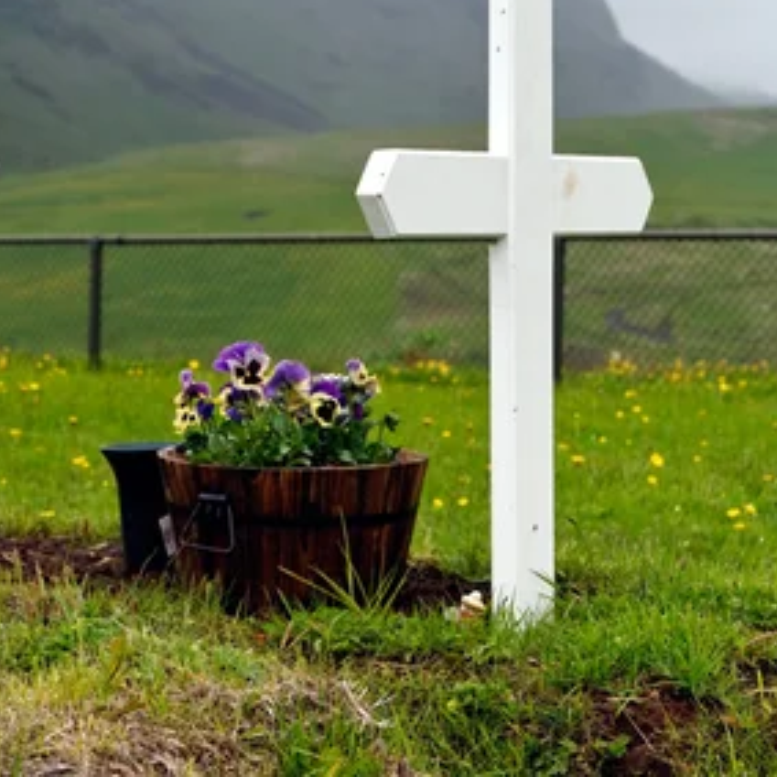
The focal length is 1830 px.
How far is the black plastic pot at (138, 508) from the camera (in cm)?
550.0
